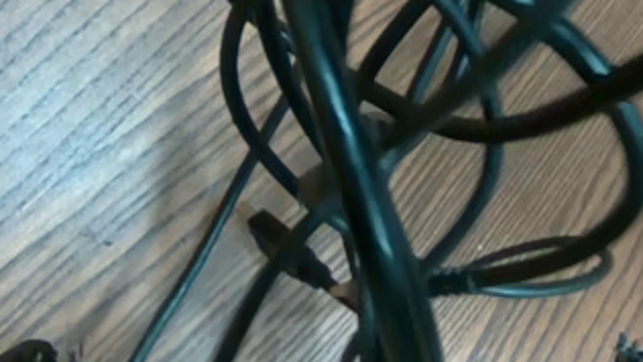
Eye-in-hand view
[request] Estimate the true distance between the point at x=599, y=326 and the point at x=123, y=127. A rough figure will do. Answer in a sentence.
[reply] The actual distance between the point at x=599, y=326 and the point at x=123, y=127 is close to 231 millimeters.
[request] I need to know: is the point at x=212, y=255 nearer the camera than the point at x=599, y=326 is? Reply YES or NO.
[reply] YES
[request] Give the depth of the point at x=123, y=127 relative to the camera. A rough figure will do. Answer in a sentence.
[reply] Looking through the camera, the point at x=123, y=127 is about 248 millimeters away.
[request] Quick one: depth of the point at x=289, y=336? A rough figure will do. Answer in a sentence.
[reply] The z-distance from the camera to the point at x=289, y=336 is 261 millimeters.
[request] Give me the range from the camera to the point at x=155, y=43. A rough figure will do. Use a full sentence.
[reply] The camera's distance to the point at x=155, y=43 comes out to 255 millimeters.
